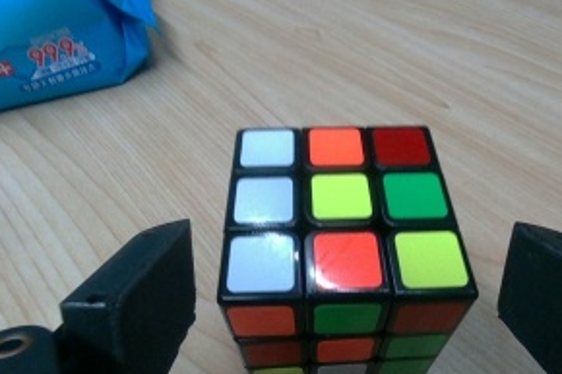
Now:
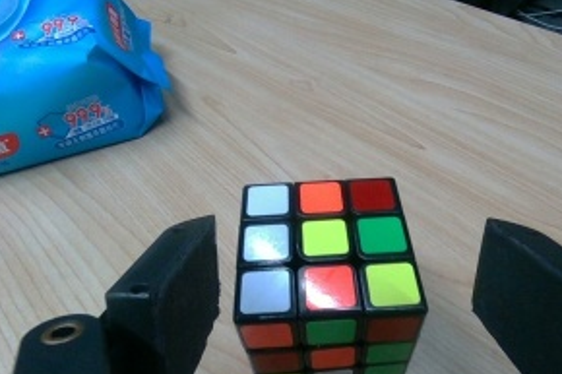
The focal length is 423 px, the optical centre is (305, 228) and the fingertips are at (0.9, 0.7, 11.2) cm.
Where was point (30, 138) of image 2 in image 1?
out of view
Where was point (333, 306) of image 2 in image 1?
[352, 286]
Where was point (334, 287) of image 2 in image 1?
[352, 261]
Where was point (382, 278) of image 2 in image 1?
[416, 250]
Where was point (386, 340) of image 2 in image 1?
[416, 330]
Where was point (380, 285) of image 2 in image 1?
[414, 260]
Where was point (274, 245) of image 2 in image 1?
[274, 204]
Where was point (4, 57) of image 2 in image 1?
out of view
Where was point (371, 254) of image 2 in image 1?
[401, 220]
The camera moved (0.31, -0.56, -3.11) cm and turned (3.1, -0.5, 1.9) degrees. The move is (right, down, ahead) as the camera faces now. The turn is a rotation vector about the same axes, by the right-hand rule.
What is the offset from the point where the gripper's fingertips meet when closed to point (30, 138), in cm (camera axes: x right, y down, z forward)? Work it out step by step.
Same point in image 1: out of view, so can't triangulate
Depth ≈ 23.2 cm
Right of the camera ≈ -15.3 cm
Down from the camera ≈ -5.0 cm
From the fingertips = (right, down, depth) - fingertips = (-15.3, -5.0, 23.2) - (0.9, 0.7, 11.2) = (-16.2, -5.7, 12.0) cm
Between the fingers? no
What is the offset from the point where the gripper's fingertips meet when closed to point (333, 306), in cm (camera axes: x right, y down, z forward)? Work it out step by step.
Same point in image 1: (352, 286)
Lens distortion: small
Corrected for the turn = (352, 286) rotated by (-3.1, 0.5, -1.9) degrees = (358, 308)
Disparity in x = 358 - 333 = 25 px
Pixels from centre = 358 - 305 = 53 px
Depth = (focal length · move right - pixels from centre · move ahead) / disparity = (423 · 0.31 - 53 · (-3.11)) / 25 = (131.13 - (-164.83)) / 25 = 295.96 / 25 = 11.8 cm
Right of the camera = (x - centre x) · depth / focal length = (333 - 305) · 11.8 / 423 = 0.8 cm
Down from the camera = (y - centre y) · depth / focal length = (306 - 228) · 11.8 / 423 = 2.2 cm
From the fingertips = (right, down, depth) - fingertips = (0.8, 2.2, 11.8) - (0.9, 0.7, 11.2) = (-0.1, 1.5, 0.6) cm
Between the fingers? maybe
